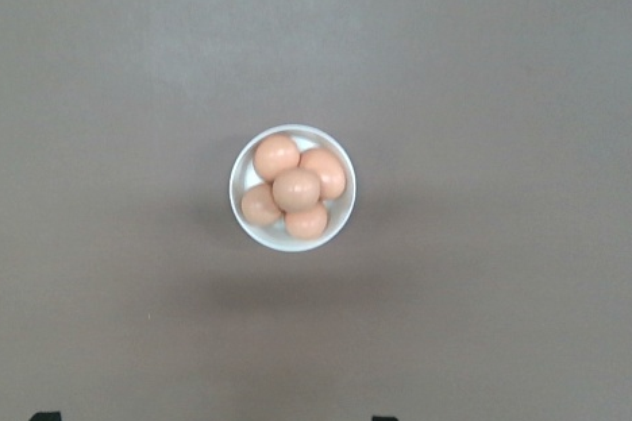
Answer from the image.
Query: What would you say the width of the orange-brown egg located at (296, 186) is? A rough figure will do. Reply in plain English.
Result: I'd say 4 cm.
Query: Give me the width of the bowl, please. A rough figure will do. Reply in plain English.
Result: Best guess: 12 cm.
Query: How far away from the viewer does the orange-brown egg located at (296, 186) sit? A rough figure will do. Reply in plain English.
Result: It's 49 cm away.
